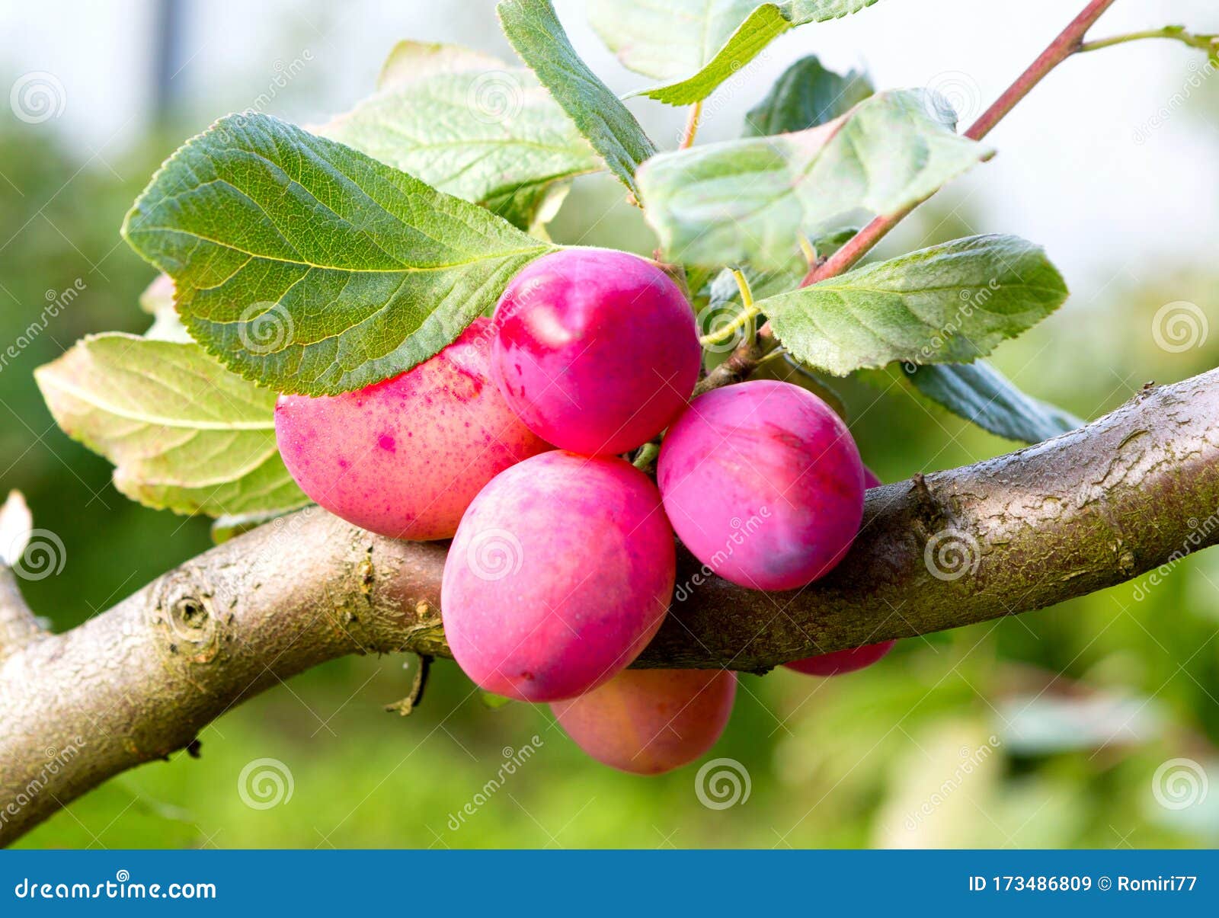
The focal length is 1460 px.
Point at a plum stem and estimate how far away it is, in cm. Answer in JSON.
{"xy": [740, 316], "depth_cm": 26.3}
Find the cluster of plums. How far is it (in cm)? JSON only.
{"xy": [583, 503], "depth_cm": 24.1}
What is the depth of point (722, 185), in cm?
20.8
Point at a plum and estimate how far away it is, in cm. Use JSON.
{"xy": [407, 443], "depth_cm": 25.6}
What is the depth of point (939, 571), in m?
0.26
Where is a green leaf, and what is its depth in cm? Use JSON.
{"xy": [317, 256], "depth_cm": 24.8}
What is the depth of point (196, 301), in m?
0.24
